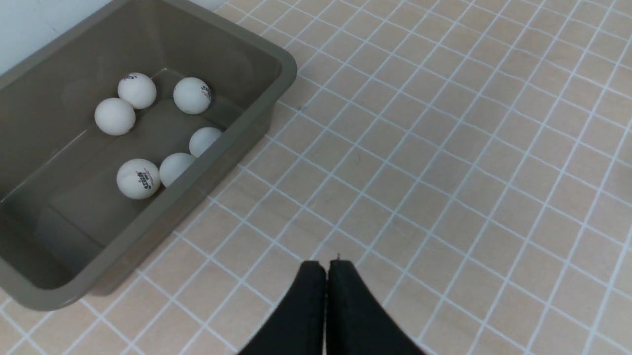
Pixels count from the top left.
I want to know how far the box at (291, 73) is from the camera. Measure in inches. Leave out the unit.
17.3

How long would a straight line from point (246, 305) to the box at (291, 73) be (inches)? Leave out the unit.
8.8

Distance between point (542, 74) and point (389, 320) please
Measure in inches. Leave out the unit.
22.8

What distance is point (597, 69) from the camera at (inches)? Leave out the unit.
22.6

distance camera point (246, 305)
Measure in inches. Leave out the unit.
15.5

